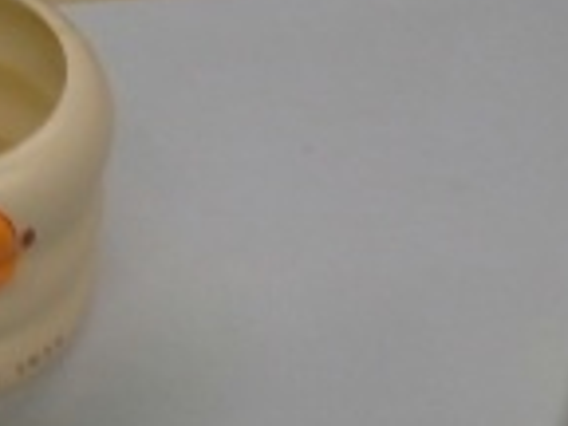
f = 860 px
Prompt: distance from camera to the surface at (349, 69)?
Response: 15.8 inches

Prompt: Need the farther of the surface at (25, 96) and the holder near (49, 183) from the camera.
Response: the surface at (25, 96)

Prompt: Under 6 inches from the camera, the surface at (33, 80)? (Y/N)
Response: N

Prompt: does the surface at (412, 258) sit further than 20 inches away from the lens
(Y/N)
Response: N

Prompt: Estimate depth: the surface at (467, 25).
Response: 17.5 inches

